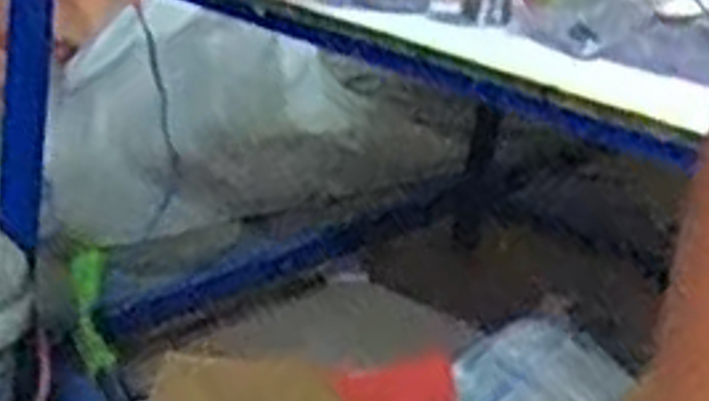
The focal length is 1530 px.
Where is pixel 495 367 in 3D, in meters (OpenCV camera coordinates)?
(0.190, 0.227, 2.098)

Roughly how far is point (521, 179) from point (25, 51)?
1215 millimetres

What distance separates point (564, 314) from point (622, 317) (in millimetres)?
225

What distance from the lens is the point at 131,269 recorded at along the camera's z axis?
7.474 feet

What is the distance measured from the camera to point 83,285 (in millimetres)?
2015

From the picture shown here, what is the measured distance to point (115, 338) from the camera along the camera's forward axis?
2049 mm

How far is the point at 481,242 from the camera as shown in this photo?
8.952 ft

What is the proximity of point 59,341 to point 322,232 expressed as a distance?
3.000ft

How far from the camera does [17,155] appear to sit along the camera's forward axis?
1882 millimetres

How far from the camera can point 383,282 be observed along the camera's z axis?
260.8 cm

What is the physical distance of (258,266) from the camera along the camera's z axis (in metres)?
2.491

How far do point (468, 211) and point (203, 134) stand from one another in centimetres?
54.3

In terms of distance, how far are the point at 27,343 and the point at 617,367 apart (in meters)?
0.857

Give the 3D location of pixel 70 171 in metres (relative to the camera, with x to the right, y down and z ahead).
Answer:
(-0.516, -0.054, 2.760)

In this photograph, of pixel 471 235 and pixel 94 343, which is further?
pixel 471 235

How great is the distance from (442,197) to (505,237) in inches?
6.90

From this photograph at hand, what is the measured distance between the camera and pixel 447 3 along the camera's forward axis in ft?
5.035

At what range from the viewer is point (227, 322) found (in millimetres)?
2323

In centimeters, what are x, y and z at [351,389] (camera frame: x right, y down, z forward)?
(-0.3, 21.8, 177.6)
